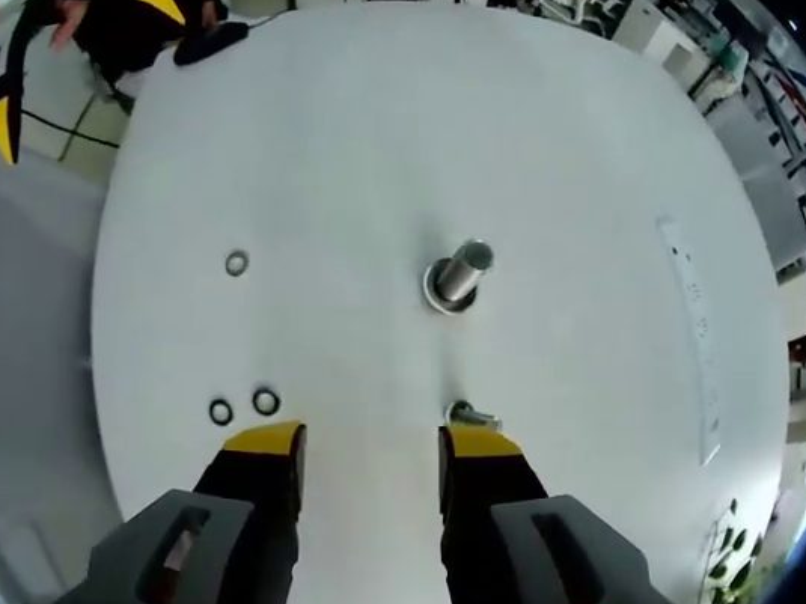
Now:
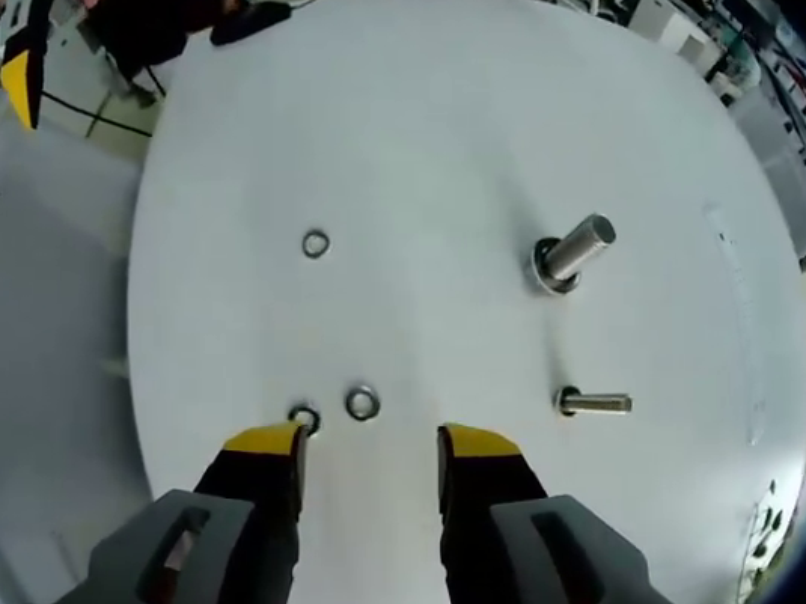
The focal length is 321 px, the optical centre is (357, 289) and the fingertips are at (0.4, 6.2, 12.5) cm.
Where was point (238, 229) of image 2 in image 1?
[178, 248]
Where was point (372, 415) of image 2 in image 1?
[274, 411]
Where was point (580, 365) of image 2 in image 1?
[475, 381]
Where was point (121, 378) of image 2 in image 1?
[85, 373]
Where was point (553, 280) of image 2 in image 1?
[446, 301]
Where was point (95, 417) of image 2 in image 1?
[65, 409]
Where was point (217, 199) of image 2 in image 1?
[164, 220]
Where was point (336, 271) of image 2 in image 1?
[250, 288]
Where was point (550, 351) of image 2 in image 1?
[444, 368]
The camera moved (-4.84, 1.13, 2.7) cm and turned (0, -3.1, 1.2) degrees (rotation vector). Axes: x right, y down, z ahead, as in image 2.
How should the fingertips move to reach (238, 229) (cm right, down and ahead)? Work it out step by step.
In image 1: (178, 248)
Lens distortion: too large to triangulate
Depth by eye ≈ 20.2 cm
Right of the camera ≈ -7.9 cm
Down from the camera ≈ -4.0 cm
From the fingertips = (right, down, depth) − fingertips = (-7.9, -4.0, 20.2) − (0.4, 6.2, 12.5) = (-8.3, -10.2, 7.7) cm
Between the fingers? no
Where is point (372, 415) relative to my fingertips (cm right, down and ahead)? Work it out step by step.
In image 1: (274, 411)
Lens distortion: too large to triangulate
Depth by eye ≈ 16.2 cm
Right of the camera ≈ 0.8 cm
Down from the camera ≈ 6.8 cm
From the fingertips = (right, down, depth) − fingertips = (0.8, 6.8, 16.2) − (0.4, 6.2, 12.5) = (0.4, 0.6, 3.7) cm
Between the fingers? no
